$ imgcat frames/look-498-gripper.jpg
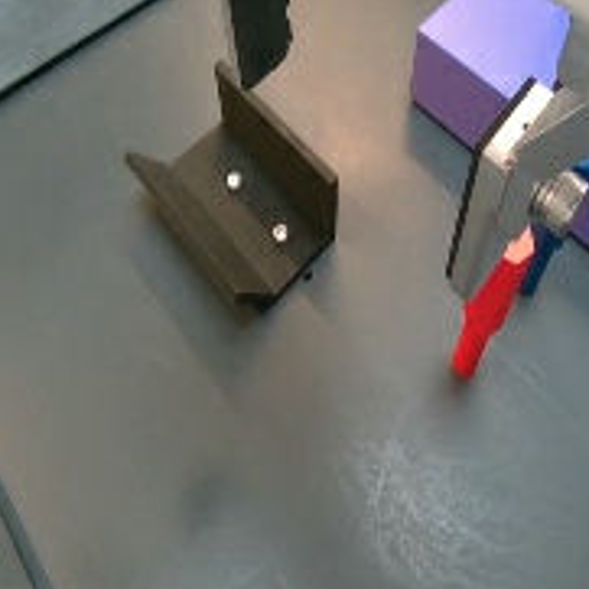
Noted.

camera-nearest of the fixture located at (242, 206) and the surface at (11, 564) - The surface at (11, 564).
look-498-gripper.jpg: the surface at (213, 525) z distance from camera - 0.286 m.
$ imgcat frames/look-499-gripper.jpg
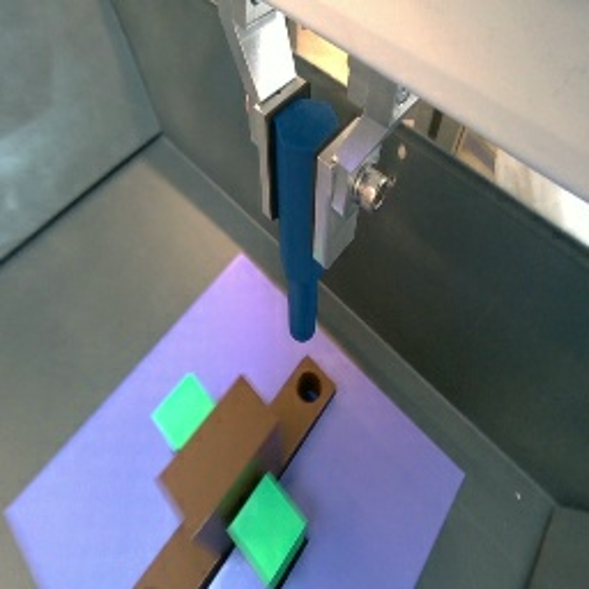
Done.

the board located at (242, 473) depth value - 0.184 m.
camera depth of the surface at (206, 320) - 0.310 m.
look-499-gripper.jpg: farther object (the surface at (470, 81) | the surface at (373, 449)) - The surface at (373, 449).
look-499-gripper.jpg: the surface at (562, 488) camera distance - 0.288 m.
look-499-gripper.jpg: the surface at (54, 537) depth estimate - 0.241 m.
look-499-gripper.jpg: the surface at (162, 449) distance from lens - 0.265 m.
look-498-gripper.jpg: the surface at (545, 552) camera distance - 0.270 m.
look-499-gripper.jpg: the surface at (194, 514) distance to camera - 0.173 m.
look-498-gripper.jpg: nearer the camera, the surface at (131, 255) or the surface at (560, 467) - The surface at (560, 467).
